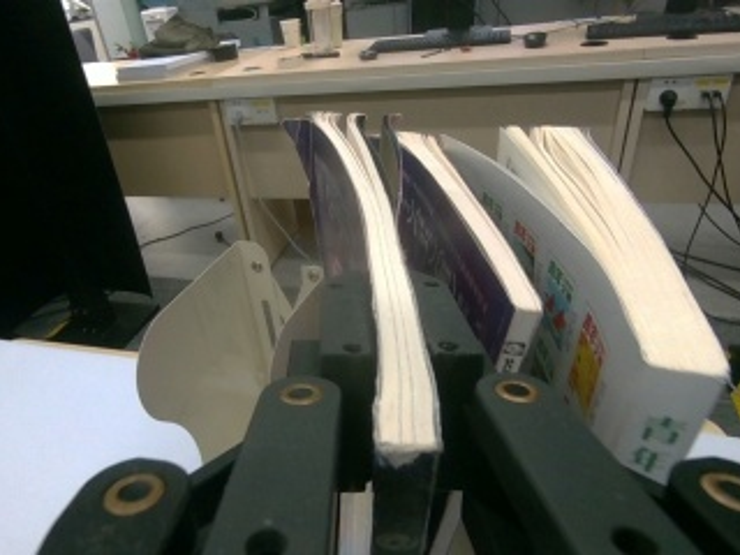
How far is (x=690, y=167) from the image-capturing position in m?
1.40

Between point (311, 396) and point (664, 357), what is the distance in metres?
0.09

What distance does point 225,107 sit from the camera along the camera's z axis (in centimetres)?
153.6

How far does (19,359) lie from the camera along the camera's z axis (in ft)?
1.81

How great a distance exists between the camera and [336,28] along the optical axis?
66.77 inches

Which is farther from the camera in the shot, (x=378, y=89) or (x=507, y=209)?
(x=378, y=89)

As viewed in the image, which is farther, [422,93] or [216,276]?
[422,93]

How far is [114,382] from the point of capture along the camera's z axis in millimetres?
509

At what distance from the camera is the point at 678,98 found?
1.30m

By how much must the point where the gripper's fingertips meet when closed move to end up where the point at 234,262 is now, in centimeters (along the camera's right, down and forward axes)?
(-10.4, -1.8, 26.6)

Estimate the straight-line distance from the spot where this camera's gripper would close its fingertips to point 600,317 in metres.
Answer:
0.08

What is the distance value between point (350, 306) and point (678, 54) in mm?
1490

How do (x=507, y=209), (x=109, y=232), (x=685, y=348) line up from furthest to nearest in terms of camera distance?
(x=109, y=232)
(x=507, y=209)
(x=685, y=348)

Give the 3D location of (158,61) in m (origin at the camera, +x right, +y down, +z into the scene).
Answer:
(-0.720, -0.736, 1.655)

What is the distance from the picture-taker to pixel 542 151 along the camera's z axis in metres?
0.24

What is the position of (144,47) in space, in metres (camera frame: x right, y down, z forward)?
(-0.815, -0.833, 1.754)

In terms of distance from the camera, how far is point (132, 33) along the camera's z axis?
12.967 feet

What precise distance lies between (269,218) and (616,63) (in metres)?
1.17

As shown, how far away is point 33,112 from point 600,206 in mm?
1527

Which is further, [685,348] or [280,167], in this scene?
[280,167]

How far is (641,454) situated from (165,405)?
0.27m

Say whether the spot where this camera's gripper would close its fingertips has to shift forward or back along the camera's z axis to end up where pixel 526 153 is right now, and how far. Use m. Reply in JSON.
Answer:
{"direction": "forward", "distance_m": 0.124}

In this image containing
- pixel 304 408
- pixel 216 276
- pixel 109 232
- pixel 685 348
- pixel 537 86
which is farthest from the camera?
pixel 109 232

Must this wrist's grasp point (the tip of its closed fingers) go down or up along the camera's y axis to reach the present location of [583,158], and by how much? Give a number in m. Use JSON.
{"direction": "up", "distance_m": 0.059}

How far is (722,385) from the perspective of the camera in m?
0.12

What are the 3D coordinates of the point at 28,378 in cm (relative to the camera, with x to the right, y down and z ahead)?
(-37.6, 11.1, 52.5)

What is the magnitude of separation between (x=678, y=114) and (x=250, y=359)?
1.35 meters
